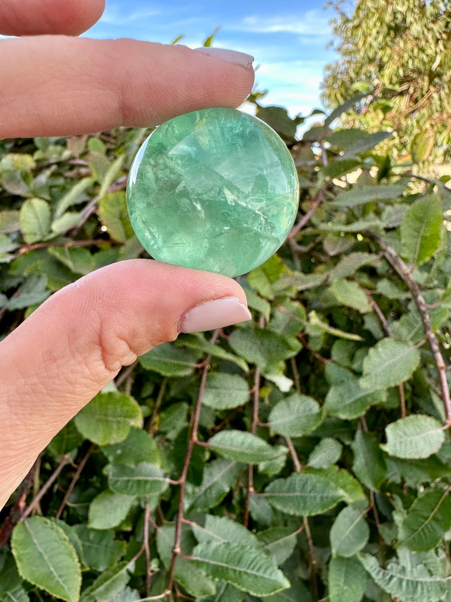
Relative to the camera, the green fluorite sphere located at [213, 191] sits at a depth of 13 cm.
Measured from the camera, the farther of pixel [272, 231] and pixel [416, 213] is pixel [416, 213].
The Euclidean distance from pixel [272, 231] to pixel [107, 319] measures 4 cm.
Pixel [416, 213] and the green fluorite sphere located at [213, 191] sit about 6 cm from each other.
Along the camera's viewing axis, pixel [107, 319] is 13 cm out.
